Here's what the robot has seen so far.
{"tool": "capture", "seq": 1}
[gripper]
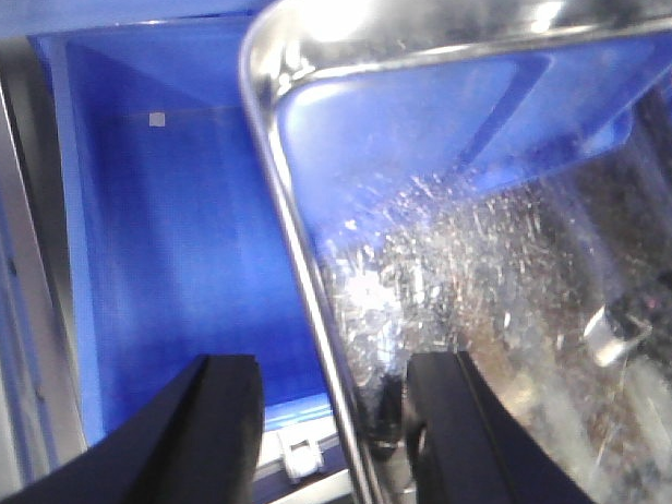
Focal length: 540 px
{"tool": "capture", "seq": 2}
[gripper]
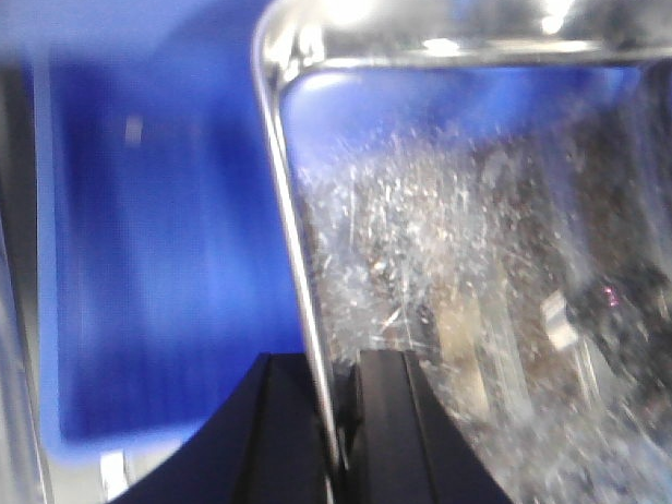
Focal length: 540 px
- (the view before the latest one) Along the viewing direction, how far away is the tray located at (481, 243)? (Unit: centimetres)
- 18.1 cm, roughly.
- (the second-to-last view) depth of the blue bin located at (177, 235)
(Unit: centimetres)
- 66.5 cm from the camera.
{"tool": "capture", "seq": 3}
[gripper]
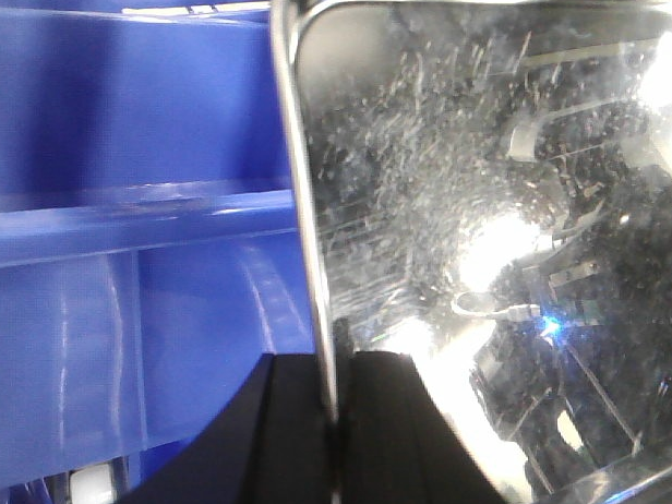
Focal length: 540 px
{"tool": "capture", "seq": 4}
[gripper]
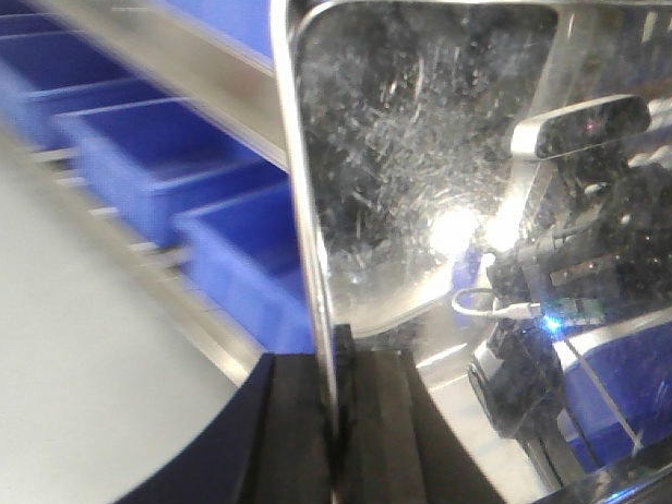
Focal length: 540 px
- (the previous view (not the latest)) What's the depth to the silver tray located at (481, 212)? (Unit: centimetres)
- Depth: 15.7 cm.
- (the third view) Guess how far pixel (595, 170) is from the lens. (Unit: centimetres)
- It's about 17.9 cm away.
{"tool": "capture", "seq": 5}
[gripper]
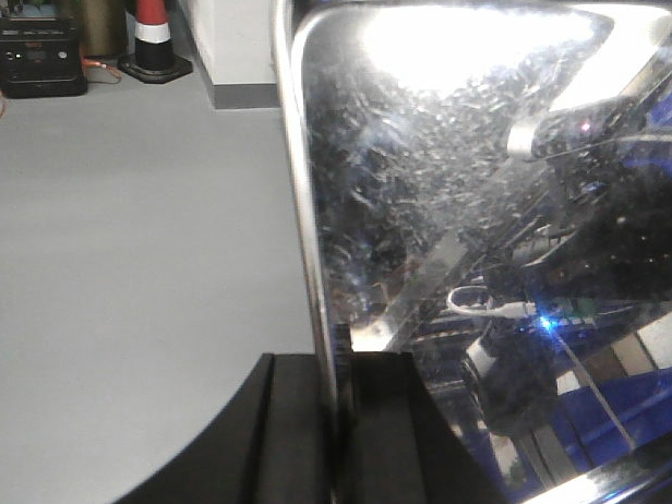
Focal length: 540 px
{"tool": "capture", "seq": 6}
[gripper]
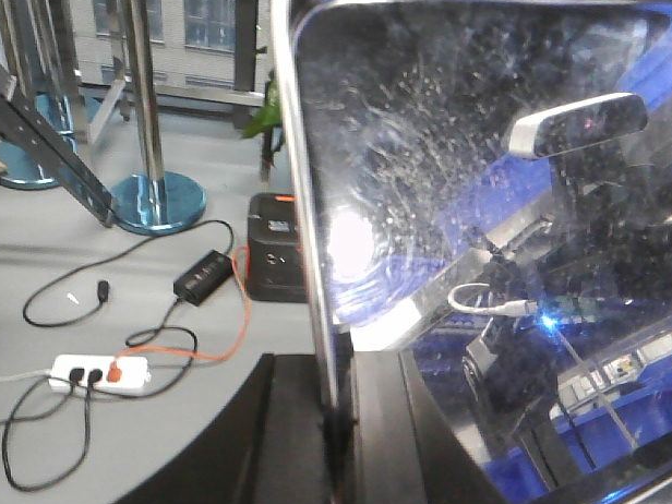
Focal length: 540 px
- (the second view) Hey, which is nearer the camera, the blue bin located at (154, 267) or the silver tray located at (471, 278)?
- The silver tray is closer.
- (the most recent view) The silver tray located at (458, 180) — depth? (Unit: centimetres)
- I'd say 17.1 cm.
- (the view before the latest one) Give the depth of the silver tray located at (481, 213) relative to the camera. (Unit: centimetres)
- 18.7 cm, roughly.
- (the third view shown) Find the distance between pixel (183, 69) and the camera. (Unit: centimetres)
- Approximately 48.4 cm.
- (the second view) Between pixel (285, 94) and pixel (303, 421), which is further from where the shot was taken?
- It's pixel (285, 94).
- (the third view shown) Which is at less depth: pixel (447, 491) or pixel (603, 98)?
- Going with pixel (447, 491).
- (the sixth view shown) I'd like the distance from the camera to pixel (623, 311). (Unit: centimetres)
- About 23.5 cm.
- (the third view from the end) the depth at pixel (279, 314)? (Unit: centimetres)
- It's roughly 94.7 cm from the lens.
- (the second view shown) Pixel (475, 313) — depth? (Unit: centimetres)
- 17.2 cm.
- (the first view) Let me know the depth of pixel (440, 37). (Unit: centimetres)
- It's about 16.6 cm away.
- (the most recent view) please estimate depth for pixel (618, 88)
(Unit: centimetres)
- 18.4 cm.
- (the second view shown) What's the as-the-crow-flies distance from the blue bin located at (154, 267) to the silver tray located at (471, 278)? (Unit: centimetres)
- I'd say 52.5 cm.
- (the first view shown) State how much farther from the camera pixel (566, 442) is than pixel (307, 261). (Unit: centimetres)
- Close to 4.9 cm.
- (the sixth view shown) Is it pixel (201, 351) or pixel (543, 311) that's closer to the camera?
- Pixel (543, 311) is closer.
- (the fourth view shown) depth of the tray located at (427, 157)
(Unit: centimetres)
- Roughly 15.1 cm from the viewpoint.
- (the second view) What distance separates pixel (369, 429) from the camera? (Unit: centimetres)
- Depth: 8.3 cm.
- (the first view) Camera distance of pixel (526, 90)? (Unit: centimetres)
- Somewhere near 19.7 cm.
